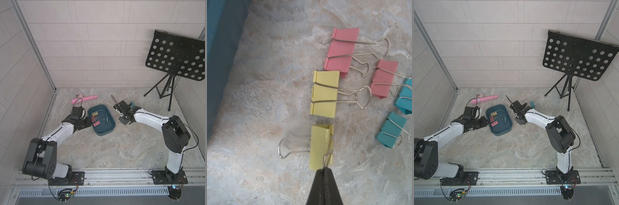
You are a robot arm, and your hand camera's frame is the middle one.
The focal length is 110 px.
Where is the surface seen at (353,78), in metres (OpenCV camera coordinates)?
(0.064, -0.032, 0.161)

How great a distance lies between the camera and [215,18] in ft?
0.220

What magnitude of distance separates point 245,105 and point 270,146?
0.052m

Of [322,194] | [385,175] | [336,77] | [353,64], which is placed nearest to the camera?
[322,194]

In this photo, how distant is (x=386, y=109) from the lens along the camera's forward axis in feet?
0.581

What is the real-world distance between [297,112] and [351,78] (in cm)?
8.8

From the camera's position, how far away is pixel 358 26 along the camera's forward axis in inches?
6.29

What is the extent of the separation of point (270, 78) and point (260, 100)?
25 mm

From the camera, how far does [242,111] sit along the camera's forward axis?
5.19 inches

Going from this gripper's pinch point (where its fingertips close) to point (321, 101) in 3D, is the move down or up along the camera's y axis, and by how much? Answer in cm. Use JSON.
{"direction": "up", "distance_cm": 5.6}

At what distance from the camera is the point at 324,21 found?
0.486 ft

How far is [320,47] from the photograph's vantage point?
0.486ft

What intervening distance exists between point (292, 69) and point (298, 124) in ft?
0.205

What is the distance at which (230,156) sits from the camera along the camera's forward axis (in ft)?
0.428

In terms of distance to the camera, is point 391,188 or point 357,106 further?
point 391,188

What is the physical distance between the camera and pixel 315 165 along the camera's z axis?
135 millimetres

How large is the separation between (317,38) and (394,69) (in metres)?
0.116

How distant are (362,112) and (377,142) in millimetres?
60

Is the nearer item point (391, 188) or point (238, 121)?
point (238, 121)

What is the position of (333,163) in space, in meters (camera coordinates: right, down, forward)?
(0.035, 0.082, 0.159)

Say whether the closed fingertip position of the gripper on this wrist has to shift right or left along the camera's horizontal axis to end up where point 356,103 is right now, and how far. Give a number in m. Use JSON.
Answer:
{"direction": "right", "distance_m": 0.058}

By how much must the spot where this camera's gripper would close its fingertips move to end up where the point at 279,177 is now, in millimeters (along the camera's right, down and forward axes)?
(-49, 30, 51)

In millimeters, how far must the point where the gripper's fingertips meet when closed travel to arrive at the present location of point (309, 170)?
67

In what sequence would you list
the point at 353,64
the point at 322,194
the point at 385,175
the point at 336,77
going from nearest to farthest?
1. the point at 322,194
2. the point at 336,77
3. the point at 353,64
4. the point at 385,175

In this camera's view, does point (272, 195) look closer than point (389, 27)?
Yes

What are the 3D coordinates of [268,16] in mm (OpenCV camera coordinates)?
(-43, -86, 135)

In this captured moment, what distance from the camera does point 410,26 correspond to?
0.182 metres
